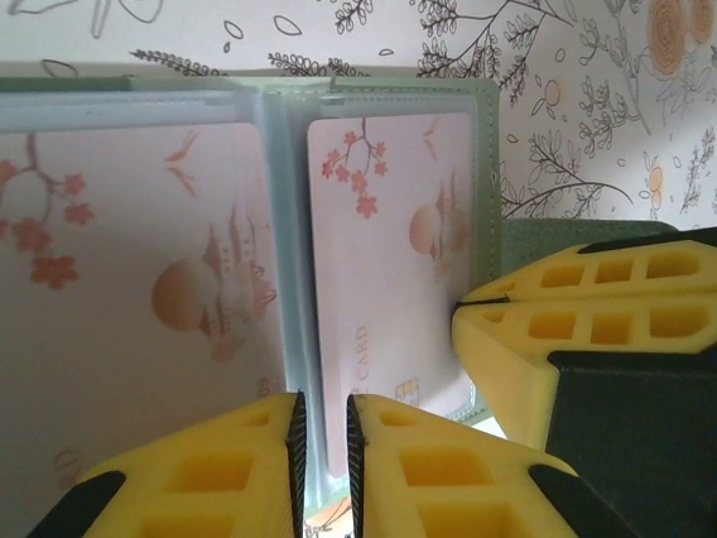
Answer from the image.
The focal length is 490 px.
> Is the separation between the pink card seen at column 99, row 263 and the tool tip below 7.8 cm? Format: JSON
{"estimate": true}
